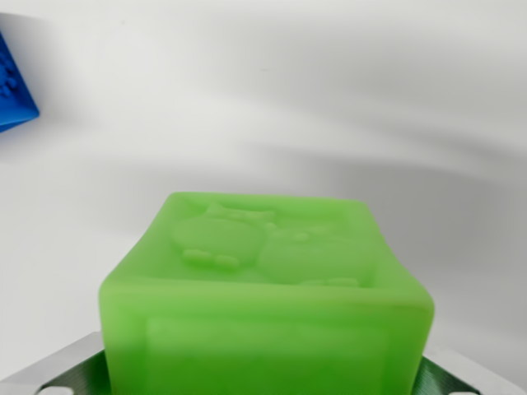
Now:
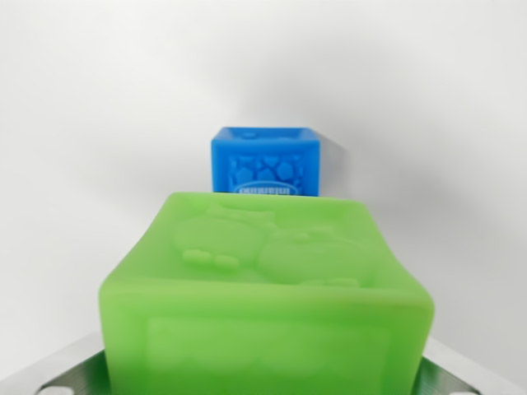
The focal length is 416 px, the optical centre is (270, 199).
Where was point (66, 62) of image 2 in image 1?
out of view
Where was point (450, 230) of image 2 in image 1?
[222, 75]
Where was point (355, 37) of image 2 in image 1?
out of view
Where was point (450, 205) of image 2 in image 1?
[205, 41]
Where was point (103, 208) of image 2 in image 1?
out of view
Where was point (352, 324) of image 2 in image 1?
moved
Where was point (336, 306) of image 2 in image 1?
moved
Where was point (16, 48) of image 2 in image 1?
out of view
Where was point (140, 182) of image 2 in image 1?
out of view
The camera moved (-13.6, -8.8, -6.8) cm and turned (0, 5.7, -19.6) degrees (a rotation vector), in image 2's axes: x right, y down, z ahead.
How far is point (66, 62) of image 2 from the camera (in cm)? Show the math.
In image 1: out of view, so can't triangulate
Depth by eye ≈ 24.2 cm
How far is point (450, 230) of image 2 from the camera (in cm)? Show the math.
In image 1: (222, 75)
Lens distortion: small
With the camera's turn undone = (222, 75) rotated by (0, -5.7, 19.6) degrees = (226, 58)
Shift in x = 226 - 450 = -224 px
Pixels from centre = 226 - 270 = -44 px
Depth = (focal length × move right - pixels from centre × move ahead) / shift = (416 × (-13.6) - (-44) × (-6.8)) / (-224) = (-5657.6 - 299.2) / (-224) = -5956.8 / (-224) = 26.6 cm
